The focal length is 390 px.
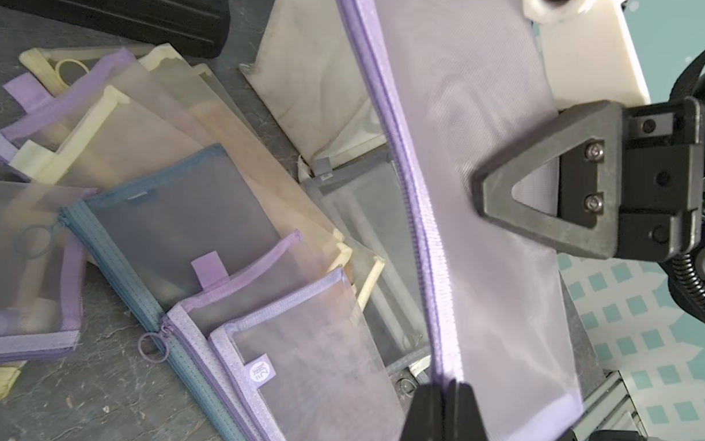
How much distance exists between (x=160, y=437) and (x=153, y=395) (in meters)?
0.031

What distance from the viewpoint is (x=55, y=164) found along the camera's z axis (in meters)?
0.353

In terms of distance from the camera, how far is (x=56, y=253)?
1.106ft

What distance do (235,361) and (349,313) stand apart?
10.7 cm

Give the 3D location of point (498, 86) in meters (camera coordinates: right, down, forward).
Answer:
(0.058, -0.050, 0.147)

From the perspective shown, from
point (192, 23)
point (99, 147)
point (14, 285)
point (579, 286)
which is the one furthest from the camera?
point (579, 286)

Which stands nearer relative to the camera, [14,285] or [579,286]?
[14,285]

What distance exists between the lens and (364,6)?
3.65 inches

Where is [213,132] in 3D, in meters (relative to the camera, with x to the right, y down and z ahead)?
(-0.118, -0.073, 0.389)

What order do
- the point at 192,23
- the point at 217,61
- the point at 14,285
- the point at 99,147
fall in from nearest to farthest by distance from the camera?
the point at 14,285, the point at 99,147, the point at 192,23, the point at 217,61

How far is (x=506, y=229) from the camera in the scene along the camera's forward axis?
13.8 centimetres

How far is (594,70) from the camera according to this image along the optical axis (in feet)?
0.506

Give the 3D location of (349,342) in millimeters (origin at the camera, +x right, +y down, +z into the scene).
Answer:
(0, 115, 391)

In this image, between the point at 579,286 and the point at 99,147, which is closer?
the point at 99,147

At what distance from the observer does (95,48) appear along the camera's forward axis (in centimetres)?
42.6

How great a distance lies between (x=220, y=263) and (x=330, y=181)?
0.157m

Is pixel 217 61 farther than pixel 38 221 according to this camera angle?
Yes

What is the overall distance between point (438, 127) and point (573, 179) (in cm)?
7.2

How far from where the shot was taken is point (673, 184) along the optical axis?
5.50 inches

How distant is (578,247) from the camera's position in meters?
0.145

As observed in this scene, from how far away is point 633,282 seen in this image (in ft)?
1.941

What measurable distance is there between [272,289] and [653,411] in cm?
68.3

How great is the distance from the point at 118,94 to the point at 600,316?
756mm
